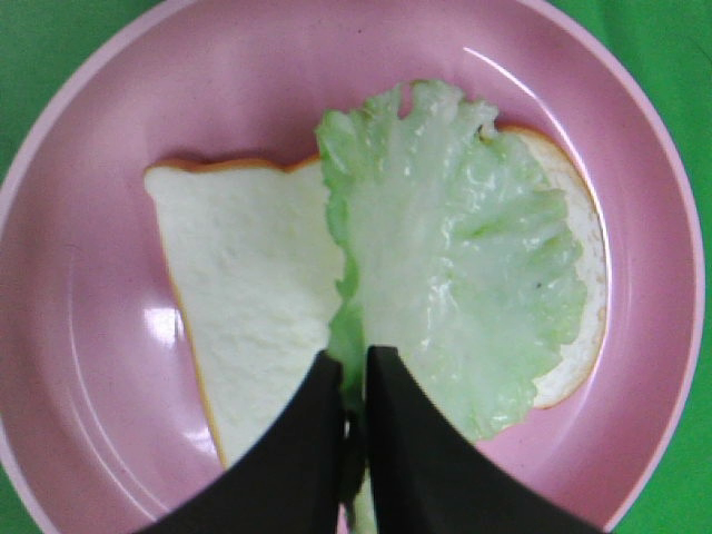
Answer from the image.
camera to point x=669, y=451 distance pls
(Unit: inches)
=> 8.8 in
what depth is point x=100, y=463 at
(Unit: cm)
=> 16.2 cm
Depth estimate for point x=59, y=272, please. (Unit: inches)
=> 6.0 in
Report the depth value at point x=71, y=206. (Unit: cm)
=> 14.9 cm
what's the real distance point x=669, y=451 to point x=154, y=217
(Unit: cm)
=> 21.7 cm
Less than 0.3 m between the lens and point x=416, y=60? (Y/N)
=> Y
